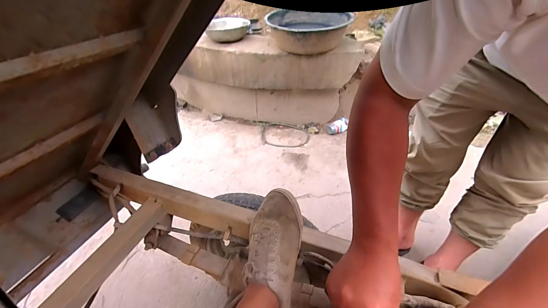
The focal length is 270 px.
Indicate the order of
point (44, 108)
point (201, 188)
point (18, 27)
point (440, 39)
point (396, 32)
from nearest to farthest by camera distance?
1. point (18, 27)
2. point (440, 39)
3. point (396, 32)
4. point (44, 108)
5. point (201, 188)

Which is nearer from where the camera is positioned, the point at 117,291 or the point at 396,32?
the point at 396,32

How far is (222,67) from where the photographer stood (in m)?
1.531

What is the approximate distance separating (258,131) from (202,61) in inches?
20.54

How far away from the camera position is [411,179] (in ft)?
2.745

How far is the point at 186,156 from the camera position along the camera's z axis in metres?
1.526

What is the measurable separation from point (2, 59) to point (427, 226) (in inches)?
51.75

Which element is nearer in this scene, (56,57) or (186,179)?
(56,57)

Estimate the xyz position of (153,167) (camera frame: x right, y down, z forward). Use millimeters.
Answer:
(-632, 73, 1422)

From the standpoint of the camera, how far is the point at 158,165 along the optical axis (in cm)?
144.9

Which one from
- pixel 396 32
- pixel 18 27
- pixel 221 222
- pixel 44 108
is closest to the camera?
pixel 18 27

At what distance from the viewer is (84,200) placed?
739mm

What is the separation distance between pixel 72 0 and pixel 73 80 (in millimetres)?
152

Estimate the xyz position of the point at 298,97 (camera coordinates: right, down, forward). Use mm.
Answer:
(144, -326, 1577)

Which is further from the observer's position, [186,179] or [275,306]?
[186,179]

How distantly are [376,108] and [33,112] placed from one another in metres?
0.514

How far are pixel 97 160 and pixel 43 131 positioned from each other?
0.225 m

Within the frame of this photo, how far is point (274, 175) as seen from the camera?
54.37 inches

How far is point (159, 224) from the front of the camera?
646 millimetres

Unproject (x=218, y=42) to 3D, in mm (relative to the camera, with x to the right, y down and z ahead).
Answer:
(-310, -620, 1514)

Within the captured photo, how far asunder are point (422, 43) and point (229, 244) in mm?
732

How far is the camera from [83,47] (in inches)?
14.11

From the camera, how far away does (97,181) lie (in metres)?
0.707
